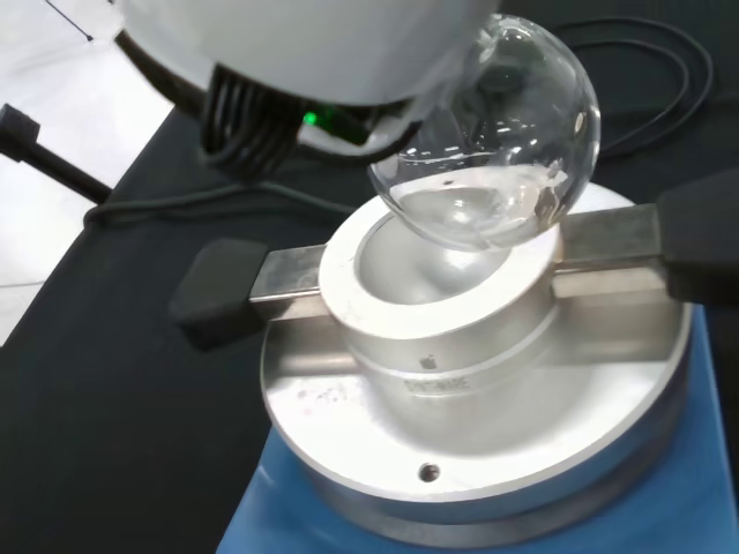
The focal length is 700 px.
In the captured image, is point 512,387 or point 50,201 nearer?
point 512,387

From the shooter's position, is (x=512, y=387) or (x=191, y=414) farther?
(x=191, y=414)

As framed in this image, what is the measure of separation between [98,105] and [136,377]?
2177 millimetres

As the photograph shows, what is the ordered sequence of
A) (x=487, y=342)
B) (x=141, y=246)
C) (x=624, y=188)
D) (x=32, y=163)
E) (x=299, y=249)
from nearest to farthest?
(x=487, y=342), (x=299, y=249), (x=624, y=188), (x=141, y=246), (x=32, y=163)

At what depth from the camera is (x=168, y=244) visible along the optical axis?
0.504m

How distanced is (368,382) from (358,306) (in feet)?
0.092

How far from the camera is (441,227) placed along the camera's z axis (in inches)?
7.16

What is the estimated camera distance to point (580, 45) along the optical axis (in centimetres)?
51.8

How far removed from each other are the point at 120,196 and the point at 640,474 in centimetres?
48.1

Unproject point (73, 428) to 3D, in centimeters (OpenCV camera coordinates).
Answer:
(-16.9, 8.5, 40.1)

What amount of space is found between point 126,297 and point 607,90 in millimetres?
349

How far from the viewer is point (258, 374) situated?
384mm

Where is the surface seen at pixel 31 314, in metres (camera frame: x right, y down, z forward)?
(-0.238, 0.026, 0.498)

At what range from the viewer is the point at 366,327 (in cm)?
20.4

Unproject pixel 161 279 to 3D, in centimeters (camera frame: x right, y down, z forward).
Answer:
(-14.2, 0.1, 47.6)

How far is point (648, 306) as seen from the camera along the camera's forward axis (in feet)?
0.692

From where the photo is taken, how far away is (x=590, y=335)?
0.210 metres

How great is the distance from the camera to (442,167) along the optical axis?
0.177 metres

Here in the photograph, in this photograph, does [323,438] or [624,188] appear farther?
[624,188]

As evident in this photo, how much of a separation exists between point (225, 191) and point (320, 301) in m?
0.313

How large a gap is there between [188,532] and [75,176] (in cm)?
38.8

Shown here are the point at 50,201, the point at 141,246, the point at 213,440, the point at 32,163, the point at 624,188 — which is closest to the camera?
the point at 213,440

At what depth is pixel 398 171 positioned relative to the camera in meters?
0.180
